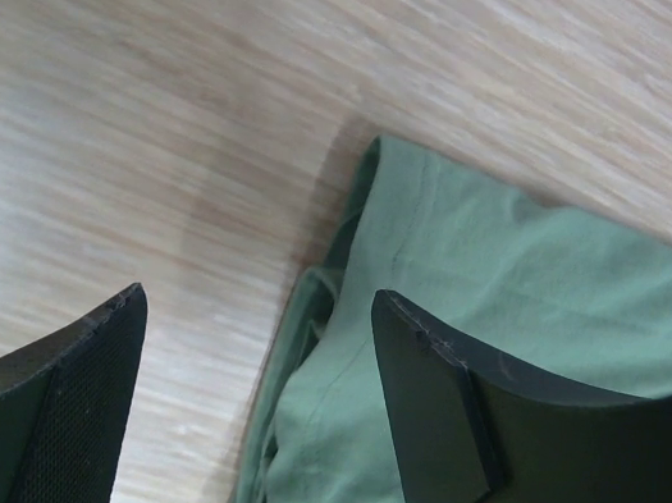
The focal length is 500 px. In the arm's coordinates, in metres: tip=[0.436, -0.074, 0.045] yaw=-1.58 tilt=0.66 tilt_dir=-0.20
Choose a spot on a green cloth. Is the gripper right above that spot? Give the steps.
Green cloth: at (563, 287)
Going straight down, the gripper lands at: (250, 268)
Error right in the picture ~ 0.127 m
Error up in the picture ~ -0.014 m
Picture right, in the arm's axes = (cos(yaw), sin(yaw)) = (cos(-1.58), sin(-1.58)) = (-0.009, -1.000)
Picture up, in the arm's axes = (-sin(yaw), cos(yaw)) = (1.000, -0.009)
Move = error right * picture right + error up * picture up = 0.127 * (-0.009, -1.000) + (-0.014) * (1.000, -0.009) = (-0.015, -0.127) m
Goal = tip + move = (0.436, -0.074) + (-0.015, -0.127) = (0.421, -0.201) m
Length of the move = sqrt((-0.015)**2 + (-0.127)**2) = 0.128 m
Lined up (within 0.02 m)? 0.128 >= 0.02, so no
